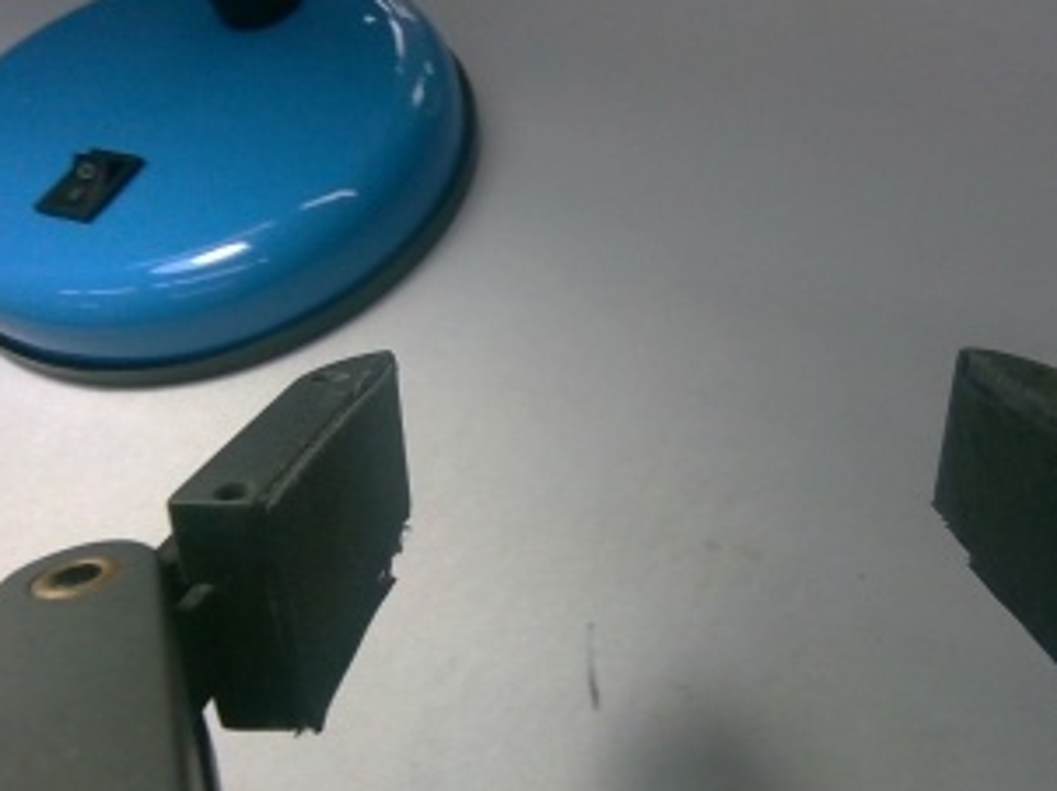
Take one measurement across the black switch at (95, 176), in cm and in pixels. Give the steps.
Real size ≈ 2.0 cm
Edges: (58, 214), (120, 152)
Size in the image = √((120 − 58)² + (214 − 152)²) = 88 px
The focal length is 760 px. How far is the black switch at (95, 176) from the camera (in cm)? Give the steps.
Depth = focal length × real size / size in the image = 760 × 2.0 / 88 = 17.3 cm
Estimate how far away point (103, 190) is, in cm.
17.2
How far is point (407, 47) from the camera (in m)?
0.195
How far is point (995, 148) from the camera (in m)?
0.195
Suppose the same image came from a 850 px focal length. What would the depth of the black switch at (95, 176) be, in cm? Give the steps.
Depth = focal length × real size / size in the image = 850 × 2.0 / 88 = 19.3 cm
